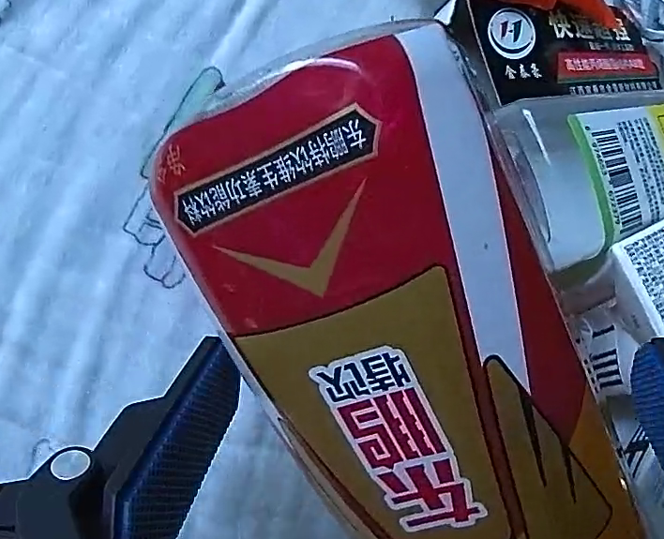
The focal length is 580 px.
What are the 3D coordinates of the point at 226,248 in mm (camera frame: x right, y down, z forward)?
(-17, -3, 95)

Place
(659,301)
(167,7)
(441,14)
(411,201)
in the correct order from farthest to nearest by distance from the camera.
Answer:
(441,14) → (167,7) → (659,301) → (411,201)

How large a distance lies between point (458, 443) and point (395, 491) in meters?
0.016

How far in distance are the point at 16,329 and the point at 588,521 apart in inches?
5.05

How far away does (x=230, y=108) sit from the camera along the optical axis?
0.088 meters

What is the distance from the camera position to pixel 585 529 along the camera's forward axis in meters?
0.097

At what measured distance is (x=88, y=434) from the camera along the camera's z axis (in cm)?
12.5

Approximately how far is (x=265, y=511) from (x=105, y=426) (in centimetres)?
4.5

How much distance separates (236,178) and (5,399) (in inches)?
3.20

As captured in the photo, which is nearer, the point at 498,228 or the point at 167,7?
the point at 498,228

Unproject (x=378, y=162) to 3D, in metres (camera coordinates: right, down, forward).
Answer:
(0.007, -0.015, 0.083)

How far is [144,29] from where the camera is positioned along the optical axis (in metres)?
0.142

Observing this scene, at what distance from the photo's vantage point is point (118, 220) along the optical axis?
13.4cm

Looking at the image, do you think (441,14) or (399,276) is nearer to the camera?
(399,276)

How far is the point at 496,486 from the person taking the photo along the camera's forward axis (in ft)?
0.306

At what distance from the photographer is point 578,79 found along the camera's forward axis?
18.5 centimetres

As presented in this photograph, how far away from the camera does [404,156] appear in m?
0.083

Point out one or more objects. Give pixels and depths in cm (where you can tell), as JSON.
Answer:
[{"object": "black packet", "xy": [564, 46], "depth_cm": 18.5}, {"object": "clear bottle", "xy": [629, 168]}]
